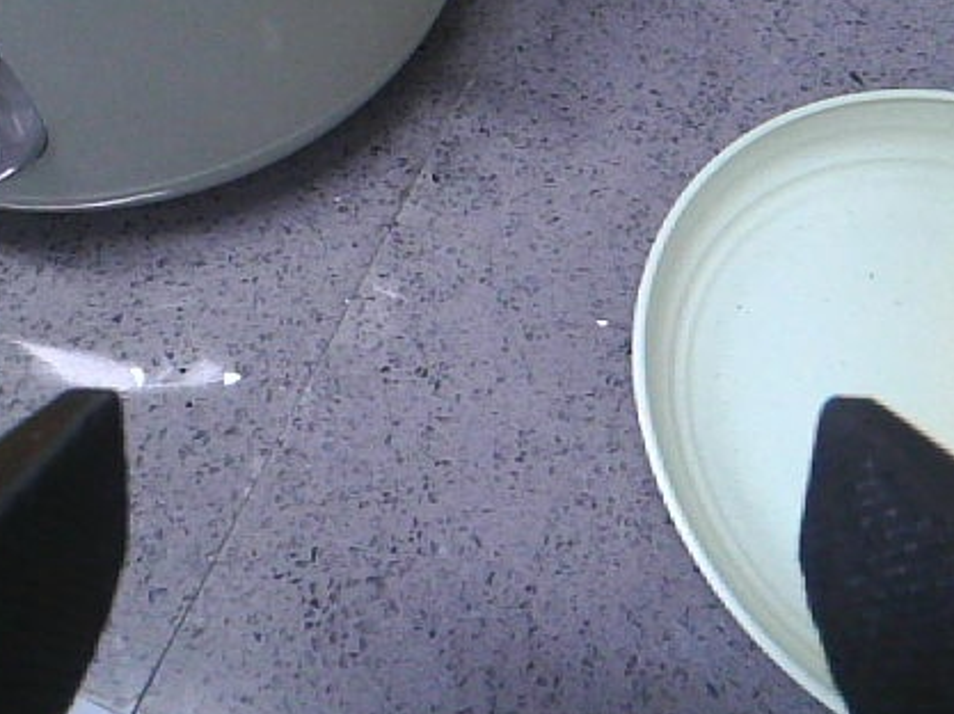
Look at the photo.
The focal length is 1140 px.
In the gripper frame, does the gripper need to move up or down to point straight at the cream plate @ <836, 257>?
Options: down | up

down

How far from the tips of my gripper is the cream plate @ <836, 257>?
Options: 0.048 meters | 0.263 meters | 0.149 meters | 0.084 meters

0.263 meters

